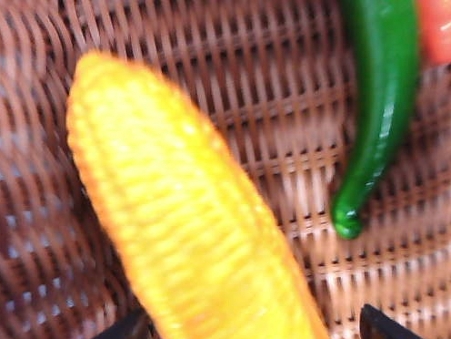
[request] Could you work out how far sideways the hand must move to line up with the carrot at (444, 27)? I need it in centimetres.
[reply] From here, 5.9cm to the right.
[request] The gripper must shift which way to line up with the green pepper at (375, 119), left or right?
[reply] The answer is right.
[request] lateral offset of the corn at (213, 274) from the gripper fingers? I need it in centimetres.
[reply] Just about 1.2cm to the left.
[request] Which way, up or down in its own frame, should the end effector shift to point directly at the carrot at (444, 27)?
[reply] You'd move up.
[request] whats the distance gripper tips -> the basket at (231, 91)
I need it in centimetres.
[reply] Roughly 8.0cm.
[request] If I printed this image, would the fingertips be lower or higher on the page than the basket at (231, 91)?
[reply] In the image, the fingertips appear lower than the basket at (231, 91).
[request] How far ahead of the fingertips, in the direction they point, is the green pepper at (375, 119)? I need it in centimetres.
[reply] 3.1cm in the pointing direction.
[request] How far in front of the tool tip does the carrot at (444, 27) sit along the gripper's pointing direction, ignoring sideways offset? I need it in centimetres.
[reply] 4.1cm forward.
